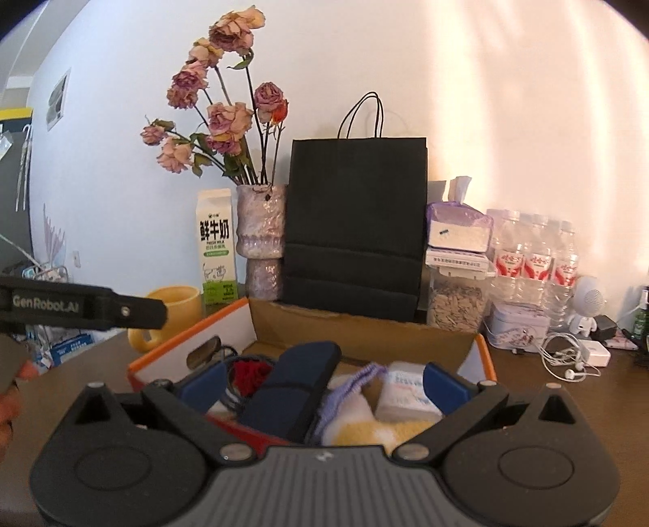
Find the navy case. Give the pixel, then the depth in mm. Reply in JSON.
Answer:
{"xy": [292, 389], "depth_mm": 251}

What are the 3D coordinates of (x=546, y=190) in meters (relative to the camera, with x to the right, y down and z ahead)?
(0.437, -0.203, 0.451)

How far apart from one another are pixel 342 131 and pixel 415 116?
0.157 metres

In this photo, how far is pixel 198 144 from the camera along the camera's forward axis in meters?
0.558

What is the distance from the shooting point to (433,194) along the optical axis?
1.786 ft

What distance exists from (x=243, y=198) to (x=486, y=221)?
44.6cm

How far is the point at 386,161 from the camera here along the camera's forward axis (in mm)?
457

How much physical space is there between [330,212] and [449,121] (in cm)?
30.7

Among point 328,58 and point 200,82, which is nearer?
point 200,82

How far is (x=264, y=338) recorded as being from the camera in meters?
0.450

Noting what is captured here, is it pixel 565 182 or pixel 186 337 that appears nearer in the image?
pixel 186 337

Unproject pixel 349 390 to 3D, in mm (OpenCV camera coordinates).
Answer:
(20, 81, 243)

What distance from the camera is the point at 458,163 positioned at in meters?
0.509

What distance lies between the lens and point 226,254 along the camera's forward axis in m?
0.580

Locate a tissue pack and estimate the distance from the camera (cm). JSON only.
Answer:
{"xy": [406, 393], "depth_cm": 27.5}

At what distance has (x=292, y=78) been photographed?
1.863 ft

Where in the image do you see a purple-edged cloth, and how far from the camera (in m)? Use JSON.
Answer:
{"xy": [357, 405], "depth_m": 0.248}

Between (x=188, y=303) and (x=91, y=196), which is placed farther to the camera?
(x=91, y=196)

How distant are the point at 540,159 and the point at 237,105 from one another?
0.581 meters

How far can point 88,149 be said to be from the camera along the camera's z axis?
952 millimetres
